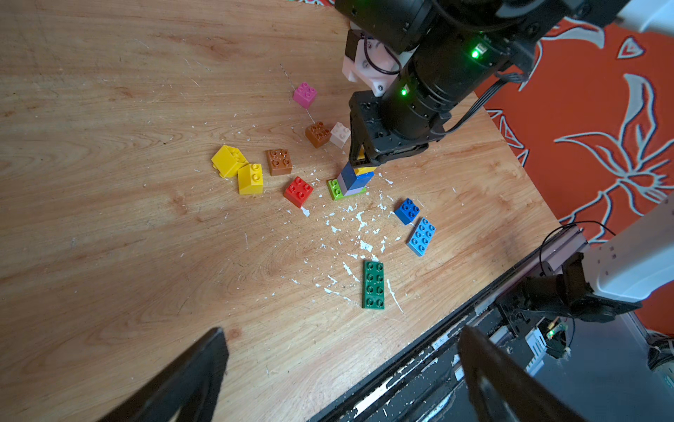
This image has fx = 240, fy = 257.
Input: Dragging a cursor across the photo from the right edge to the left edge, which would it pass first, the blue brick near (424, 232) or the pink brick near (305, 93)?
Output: The blue brick.
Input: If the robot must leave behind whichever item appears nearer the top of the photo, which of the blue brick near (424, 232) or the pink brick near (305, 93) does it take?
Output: The blue brick.
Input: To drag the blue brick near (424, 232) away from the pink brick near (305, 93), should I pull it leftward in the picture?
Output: No.
